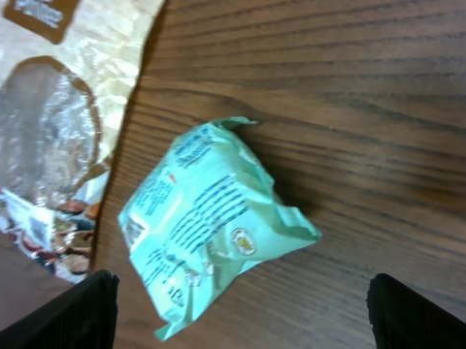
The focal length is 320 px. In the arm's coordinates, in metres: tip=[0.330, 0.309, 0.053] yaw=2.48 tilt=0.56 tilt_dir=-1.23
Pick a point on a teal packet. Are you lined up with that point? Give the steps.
Teal packet: pixel (209, 223)
Where the gripper would land: (289, 251)
Error right in the image ≈ -0.036 m
Error up in the image ≈ 0.007 m
Image right, in the arm's axes = (cos(yaw), sin(yaw)) = (cos(2.48), sin(2.48)) = (-0.789, 0.614)
Image up, in the arm's axes = (-sin(yaw), cos(yaw)) = (-0.614, -0.789)
Move = error right × image right + error up × image up = -0.036 × (-0.789, 0.614) + 0.007 × (-0.614, -0.789) = (0.024, -0.028) m
Target = tip + move = (0.330, 0.309) + (0.024, -0.028) = (0.354, 0.281) m
Length of the move = √(0.024² + (-0.028)²) = 0.037 m
Lined up (within 0.02 m)? 0.037 ≥ 0.02, so no
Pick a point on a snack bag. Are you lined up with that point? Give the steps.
Snack bag: pixel (62, 51)
Where the gripper would land: (289, 251)
Error right in the image ≈ -0.144 m
Error up in the image ≈ 0.092 m
Image right, in the arm's axes = (cos(yaw), sin(yaw)) = (cos(2.48), sin(2.48)) = (-0.789, 0.614)
Image up, in the arm's axes = (-sin(yaw), cos(yaw)) = (-0.614, -0.789)
Move = error right × image right + error up × image up = -0.144 × (-0.789, 0.614) + 0.092 × (-0.614, -0.789) = (0.057, -0.161) m
Target = tip + move = (0.330, 0.309) + (0.057, -0.161) = (0.387, 0.148) m
Length of the move = √(0.057² + (-0.161)²) = 0.171 m
Lined up (within 0.02 m)? 0.171 ≥ 0.02, so no
